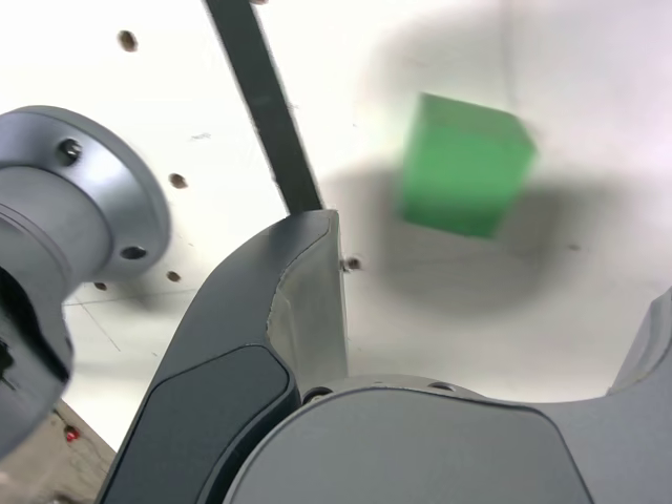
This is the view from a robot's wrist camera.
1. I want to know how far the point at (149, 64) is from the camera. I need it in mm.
I'd estimate 181 millimetres.
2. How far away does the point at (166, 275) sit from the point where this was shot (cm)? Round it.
Roughly 26 centimetres from the viewpoint.
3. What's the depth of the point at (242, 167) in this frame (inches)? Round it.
I'd say 8 inches.
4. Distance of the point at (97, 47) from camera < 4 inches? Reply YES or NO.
NO.
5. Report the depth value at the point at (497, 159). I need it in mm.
It's about 142 millimetres away.
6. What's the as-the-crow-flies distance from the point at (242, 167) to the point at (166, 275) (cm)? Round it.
Approximately 10 centimetres.
